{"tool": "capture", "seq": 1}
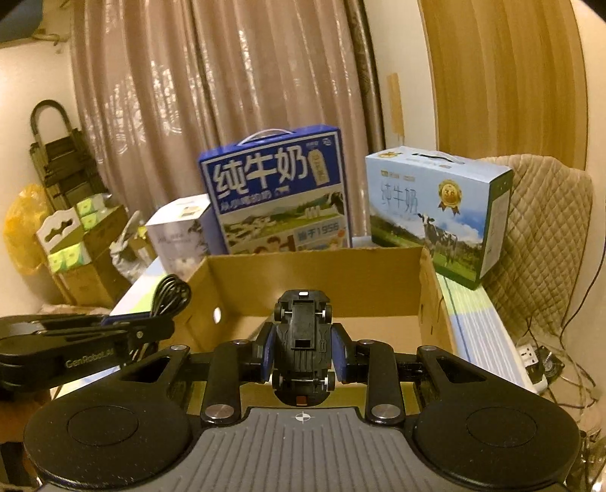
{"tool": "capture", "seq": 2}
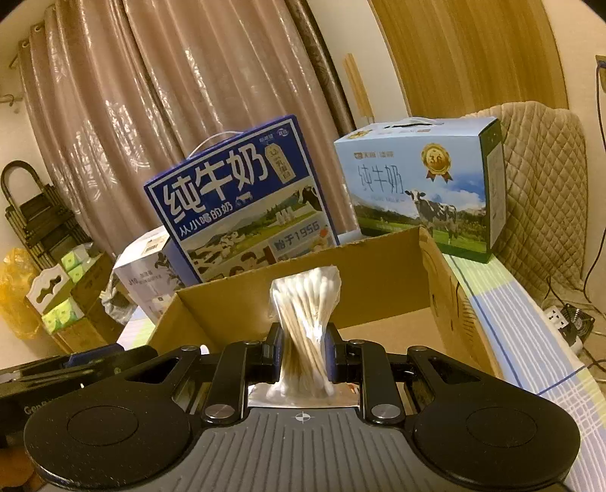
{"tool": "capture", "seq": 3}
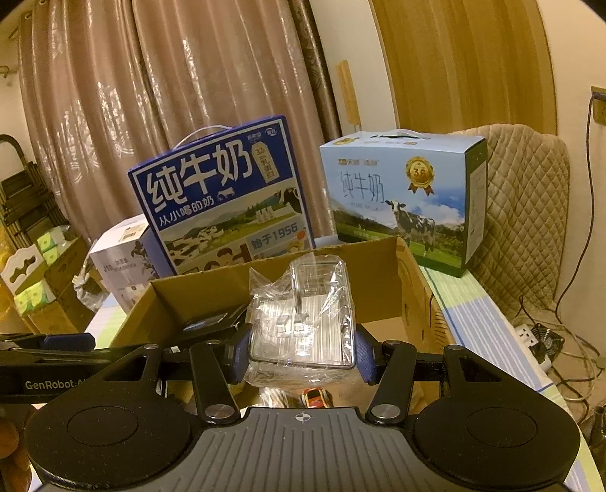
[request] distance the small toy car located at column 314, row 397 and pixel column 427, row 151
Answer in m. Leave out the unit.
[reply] 0.341
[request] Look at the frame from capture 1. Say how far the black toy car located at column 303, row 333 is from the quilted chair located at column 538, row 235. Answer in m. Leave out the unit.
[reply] 0.718
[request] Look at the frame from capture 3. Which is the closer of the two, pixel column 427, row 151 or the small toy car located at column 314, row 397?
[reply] small toy car located at column 314, row 397
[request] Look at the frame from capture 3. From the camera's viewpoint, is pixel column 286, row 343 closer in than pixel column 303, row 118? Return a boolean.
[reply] True
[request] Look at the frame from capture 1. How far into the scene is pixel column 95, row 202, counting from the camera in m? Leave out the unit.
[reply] 1.169
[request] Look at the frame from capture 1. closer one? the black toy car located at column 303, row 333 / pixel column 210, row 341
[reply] black toy car located at column 303, row 333
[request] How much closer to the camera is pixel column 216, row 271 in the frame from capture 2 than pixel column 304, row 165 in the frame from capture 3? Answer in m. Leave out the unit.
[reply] 0.905
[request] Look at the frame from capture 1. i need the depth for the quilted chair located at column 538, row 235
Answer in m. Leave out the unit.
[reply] 0.526
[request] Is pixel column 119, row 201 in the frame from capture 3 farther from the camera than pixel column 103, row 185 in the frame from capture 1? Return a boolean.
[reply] False
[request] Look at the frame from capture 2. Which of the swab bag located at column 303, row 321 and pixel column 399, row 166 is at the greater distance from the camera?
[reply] pixel column 399, row 166
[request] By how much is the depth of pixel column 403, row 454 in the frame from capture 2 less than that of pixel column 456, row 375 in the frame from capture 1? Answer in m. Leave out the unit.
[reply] 0.030
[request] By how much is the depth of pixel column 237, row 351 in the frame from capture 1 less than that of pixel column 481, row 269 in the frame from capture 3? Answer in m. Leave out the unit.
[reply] 0.470
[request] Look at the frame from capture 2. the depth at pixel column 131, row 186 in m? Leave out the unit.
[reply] 1.376
